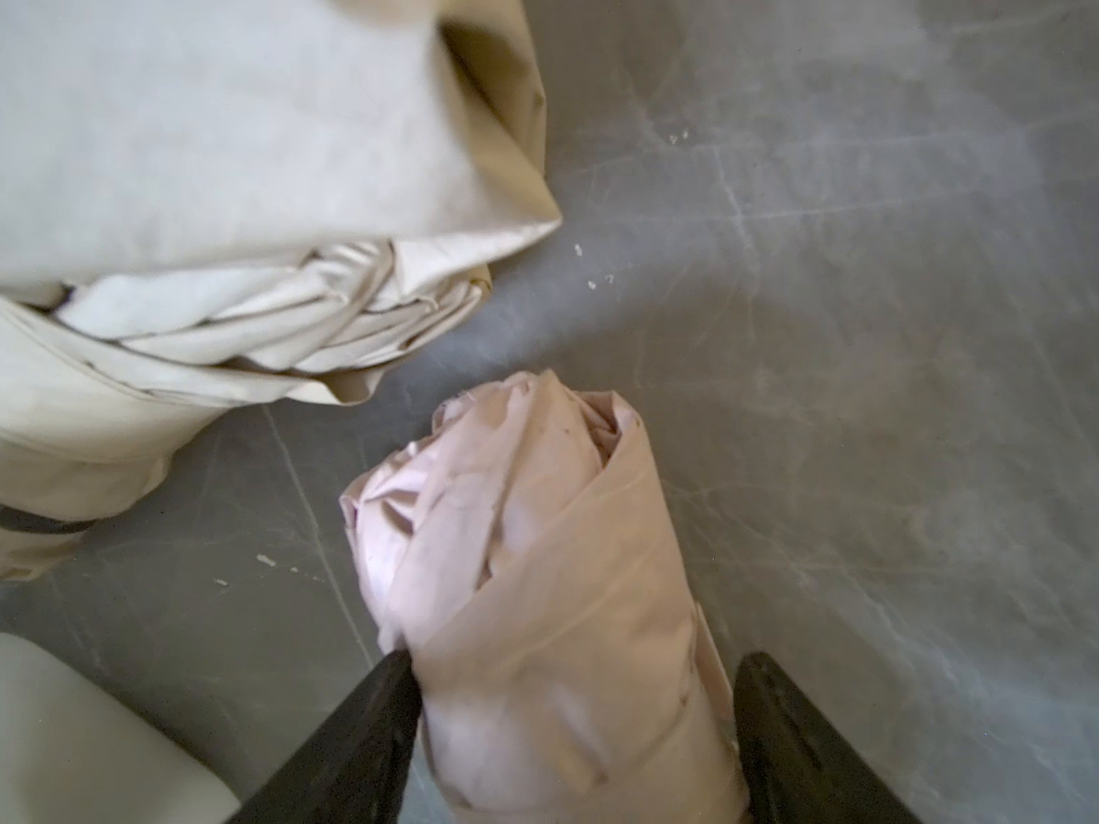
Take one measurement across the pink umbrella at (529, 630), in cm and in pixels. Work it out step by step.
Actual span ≈ 5.2 cm
Edge pixels: (412, 669), (687, 578)
Span in pixels = √((687 − 412)² + (669 − 578)²) = 290 px
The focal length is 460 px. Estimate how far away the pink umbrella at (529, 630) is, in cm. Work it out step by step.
Distance = focal length × actual span ÷ span in pixels = 460 × 5.2 ÷ 290 = 8.2 cm
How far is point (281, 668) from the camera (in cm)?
14.6
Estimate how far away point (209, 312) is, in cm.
7.4
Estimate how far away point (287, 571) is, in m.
0.144
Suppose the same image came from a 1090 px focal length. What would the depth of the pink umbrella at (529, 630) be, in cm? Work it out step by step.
Distance = focal length × actual span ÷ span in pixels = 1090 × 5.2 ÷ 290 = 19.5 cm
